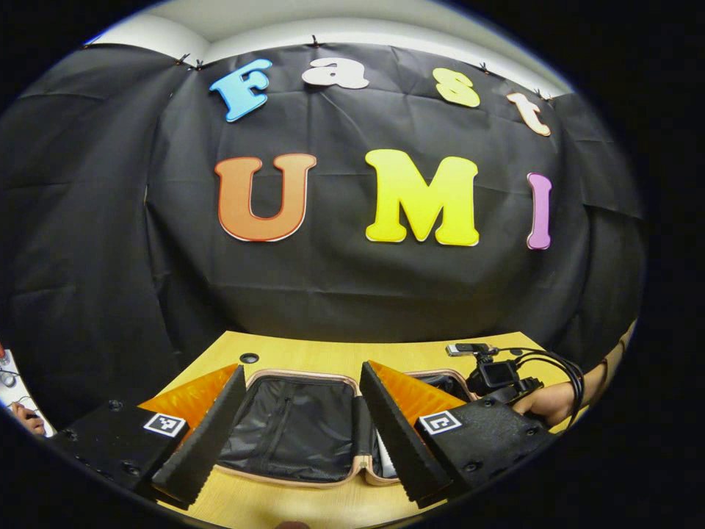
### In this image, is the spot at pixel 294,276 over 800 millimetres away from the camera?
no

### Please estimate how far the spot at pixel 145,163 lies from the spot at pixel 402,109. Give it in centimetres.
about 83.8 centimetres

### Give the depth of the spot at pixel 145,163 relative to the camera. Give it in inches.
about 18.1 inches

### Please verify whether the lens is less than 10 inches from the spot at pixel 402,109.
no

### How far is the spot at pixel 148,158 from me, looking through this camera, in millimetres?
about 464 millimetres

